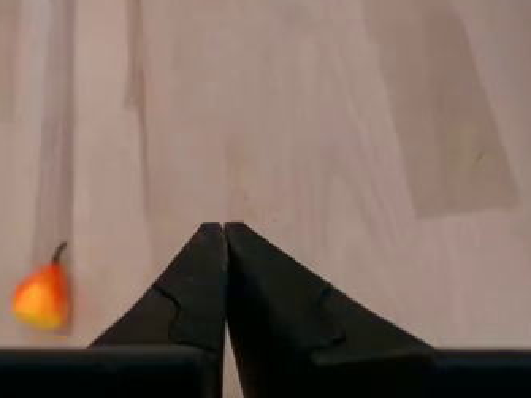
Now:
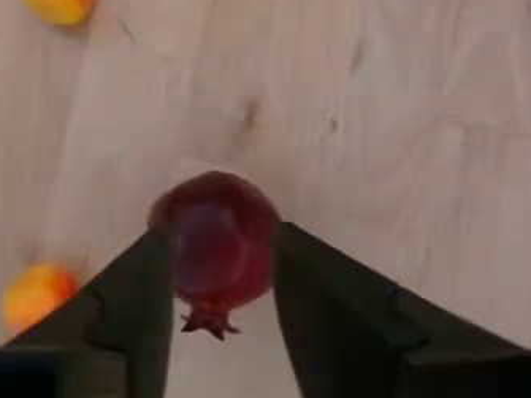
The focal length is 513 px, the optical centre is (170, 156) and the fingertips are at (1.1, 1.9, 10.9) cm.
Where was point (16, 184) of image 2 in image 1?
out of view
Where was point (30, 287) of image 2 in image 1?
out of view
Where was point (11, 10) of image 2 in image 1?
[14, 330]
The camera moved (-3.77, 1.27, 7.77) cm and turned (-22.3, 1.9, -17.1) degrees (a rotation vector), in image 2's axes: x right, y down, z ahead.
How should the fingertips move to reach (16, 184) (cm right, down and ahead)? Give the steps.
In image 1: out of view, so can't triangulate
Depth ≈ 21.4 cm
Right of the camera = (x − centre x) × depth ÷ focal length = (16 − 170) × 21.4 ÷ 513 = -6.4 cm
Down from the camera = (y − centre y) × depth ÷ focal length = (184 − 156) × 21.4 ÷ 513 = 1.2 cm
From the fingertips = (right, down, depth) − fingertips = (-6.4, 1.2, 21.4) − (1.1, 1.9, 10.9) = (-7.5, -0.7, 10.5) cm
If I closed now, would that point be between the fingertips? no
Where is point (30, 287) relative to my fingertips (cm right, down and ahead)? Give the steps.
In image 1: out of view, so can't triangulate
Depth ≈ 18.7 cm
Right of the camera = (x − centre x) × depth ÷ focal length = (30 − 170) × 18.7 ÷ 513 = -5.1 cm
Down from the camera = (y − centre y) × depth ÷ focal length = (287 − 156) × 18.7 ÷ 513 = 4.8 cm
From the fingertips = (right, down, depth) − fingertips = (-5.1, 4.8, 18.7) − (1.1, 1.9, 10.9) = (-6.2, 2.9, 7.8) cm
If I closed now, would that point be between the fingertips? no
